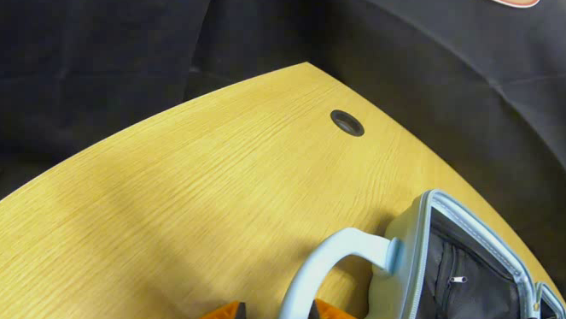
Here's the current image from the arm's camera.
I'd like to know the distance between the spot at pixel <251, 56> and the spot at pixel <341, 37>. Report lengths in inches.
It's about 7.0 in.

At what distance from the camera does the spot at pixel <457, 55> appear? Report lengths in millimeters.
About 336 mm.

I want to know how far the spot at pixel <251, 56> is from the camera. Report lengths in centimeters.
I'd estimate 49.3 cm.

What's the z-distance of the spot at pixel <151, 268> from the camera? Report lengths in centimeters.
Depth: 13.2 cm.

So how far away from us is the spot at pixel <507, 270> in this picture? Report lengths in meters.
The camera is 0.198 m from the spot at pixel <507, 270>.

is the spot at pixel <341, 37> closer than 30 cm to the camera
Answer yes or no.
No.

